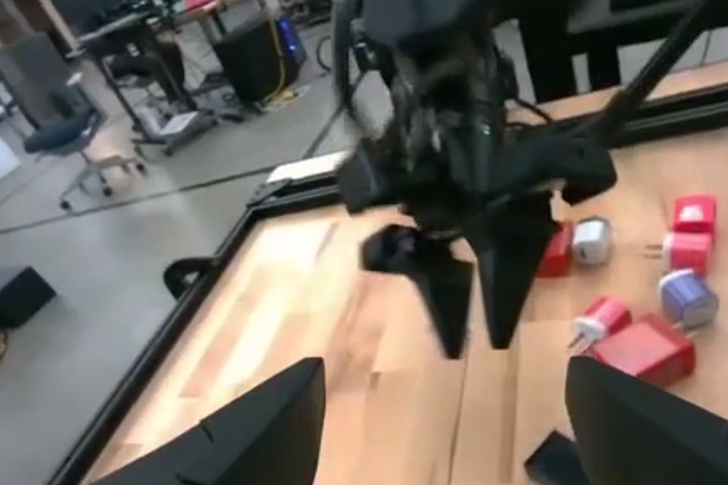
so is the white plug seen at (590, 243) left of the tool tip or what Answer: no
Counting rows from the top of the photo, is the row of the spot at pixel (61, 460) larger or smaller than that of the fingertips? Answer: larger
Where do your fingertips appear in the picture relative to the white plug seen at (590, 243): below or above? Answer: below
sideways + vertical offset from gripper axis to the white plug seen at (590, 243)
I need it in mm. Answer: 161 millimeters right, 78 millimeters down
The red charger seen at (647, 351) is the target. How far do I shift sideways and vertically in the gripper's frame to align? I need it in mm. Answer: 160 millimeters right, 118 millimeters down
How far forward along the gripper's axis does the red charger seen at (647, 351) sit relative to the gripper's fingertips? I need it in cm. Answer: 24.0 centimeters
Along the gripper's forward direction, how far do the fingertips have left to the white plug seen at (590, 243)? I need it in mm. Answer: 378 millimeters
